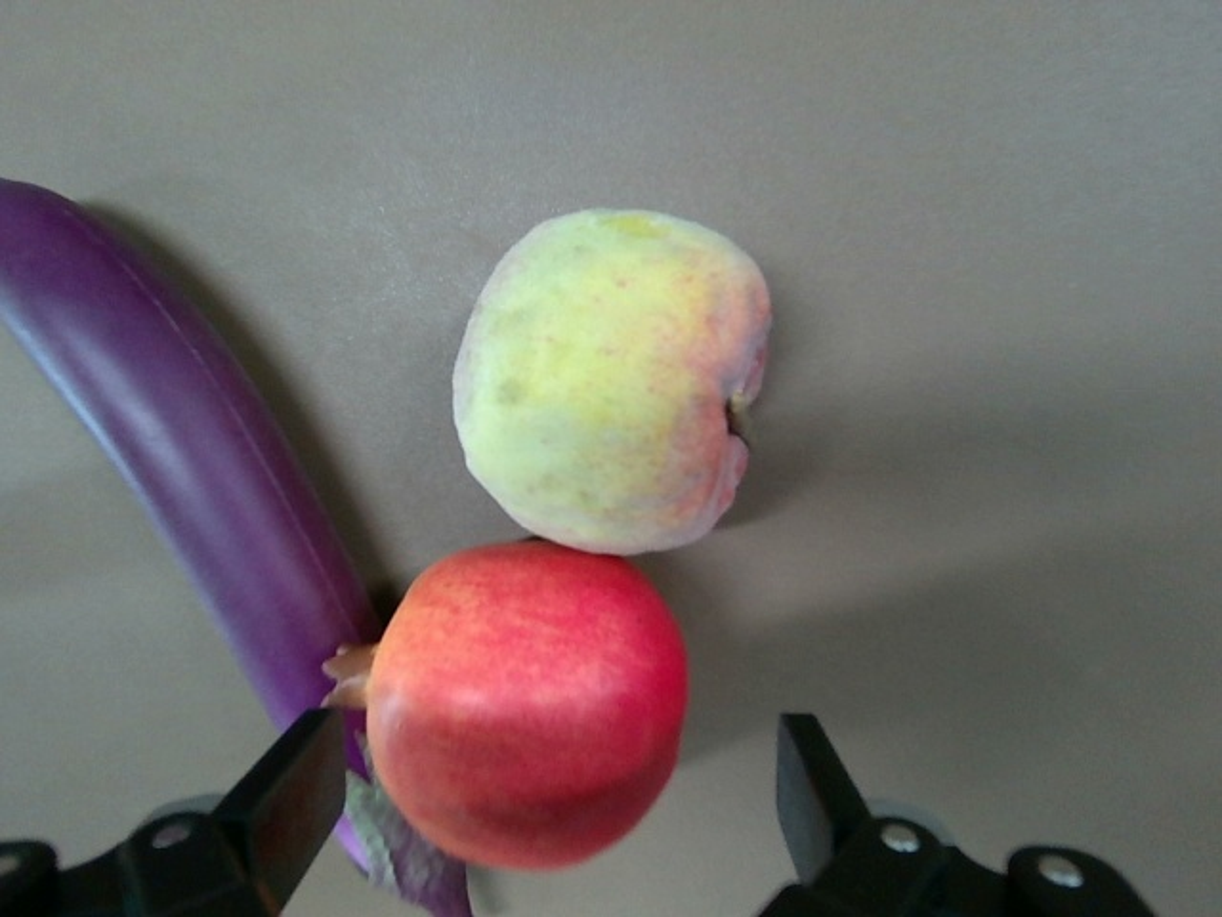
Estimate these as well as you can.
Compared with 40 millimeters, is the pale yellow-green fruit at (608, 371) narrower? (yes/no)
no

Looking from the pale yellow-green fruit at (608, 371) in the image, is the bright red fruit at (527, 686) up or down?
down

